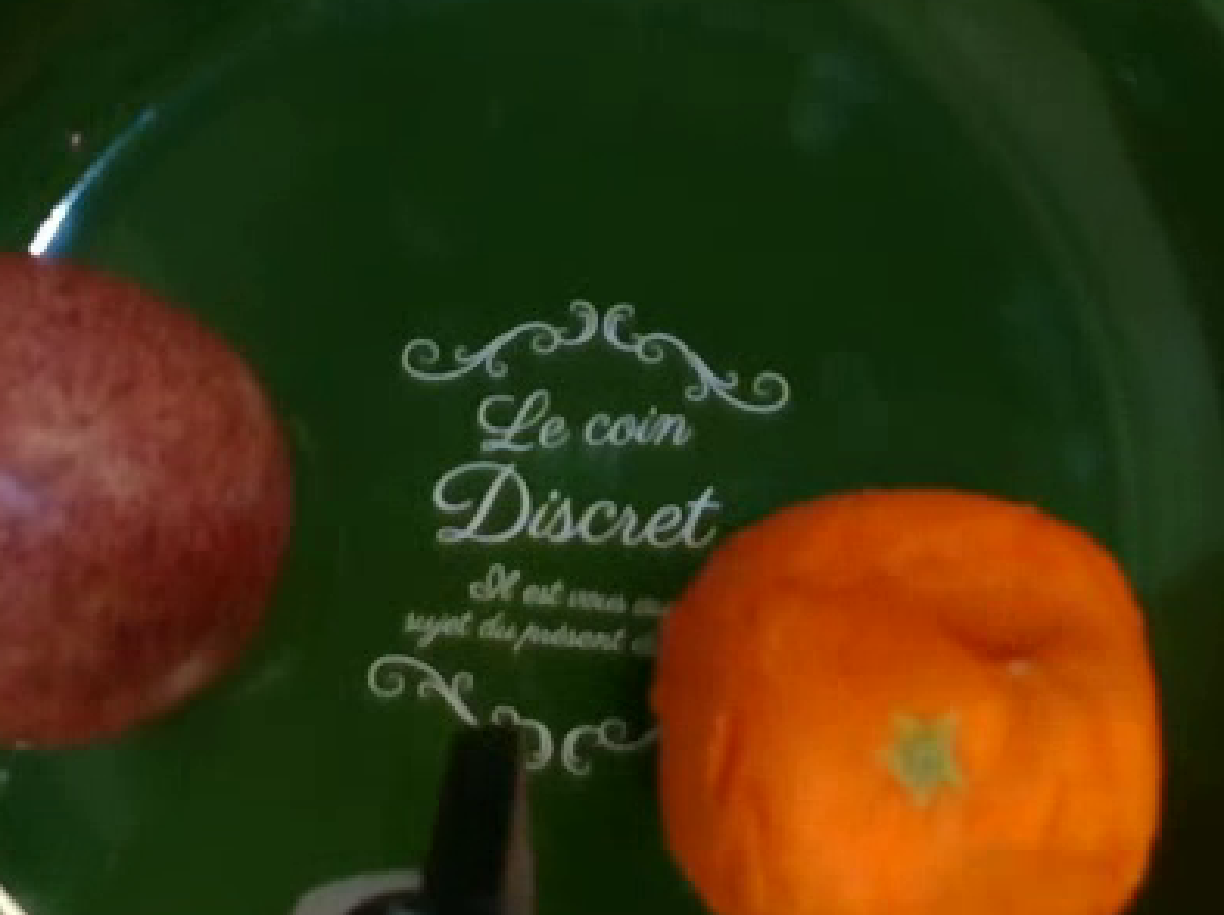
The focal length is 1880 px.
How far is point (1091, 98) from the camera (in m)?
0.260
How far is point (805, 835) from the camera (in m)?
0.209
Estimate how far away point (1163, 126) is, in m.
0.255
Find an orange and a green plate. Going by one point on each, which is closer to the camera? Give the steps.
Orange: pixel (904, 692), depth ≈ 20.9 cm
Green plate: pixel (674, 122), depth ≈ 26.6 cm
Depths: 20.9 < 26.6
Closer to the camera: orange
